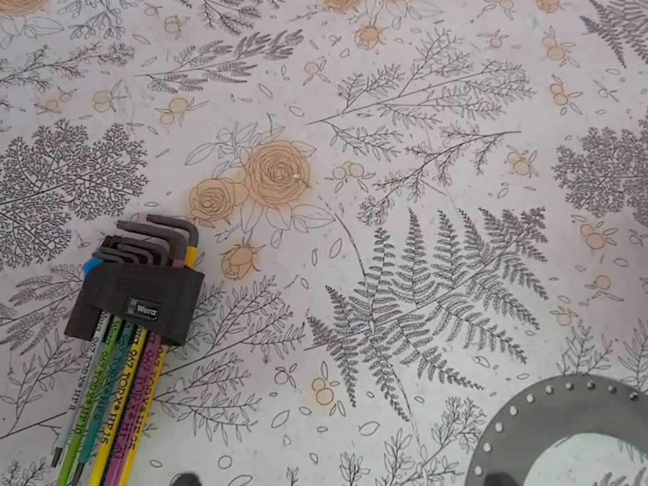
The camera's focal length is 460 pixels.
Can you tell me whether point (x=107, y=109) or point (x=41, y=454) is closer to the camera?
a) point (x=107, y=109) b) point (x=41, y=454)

b

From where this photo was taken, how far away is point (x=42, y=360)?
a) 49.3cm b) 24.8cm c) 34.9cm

b

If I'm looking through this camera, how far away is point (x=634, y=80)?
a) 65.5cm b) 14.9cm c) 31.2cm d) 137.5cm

c

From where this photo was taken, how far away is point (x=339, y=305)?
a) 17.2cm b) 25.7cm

b

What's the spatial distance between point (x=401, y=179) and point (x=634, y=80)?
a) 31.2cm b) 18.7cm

b

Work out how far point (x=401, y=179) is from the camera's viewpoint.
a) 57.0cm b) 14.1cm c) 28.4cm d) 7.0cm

c

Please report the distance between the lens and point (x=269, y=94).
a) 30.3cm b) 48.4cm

a

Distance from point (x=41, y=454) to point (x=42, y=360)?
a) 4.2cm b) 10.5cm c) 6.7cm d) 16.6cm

a

